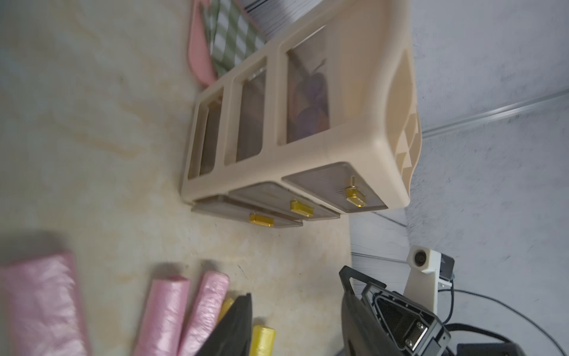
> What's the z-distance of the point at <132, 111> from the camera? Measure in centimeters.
23.7 cm.
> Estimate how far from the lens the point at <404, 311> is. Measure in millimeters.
222 mm.
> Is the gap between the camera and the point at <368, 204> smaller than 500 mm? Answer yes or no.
Yes.
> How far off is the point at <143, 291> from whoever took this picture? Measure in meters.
0.219 m.
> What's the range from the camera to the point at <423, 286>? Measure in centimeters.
25.6 cm.
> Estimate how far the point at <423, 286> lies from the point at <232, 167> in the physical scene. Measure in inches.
10.8 in.
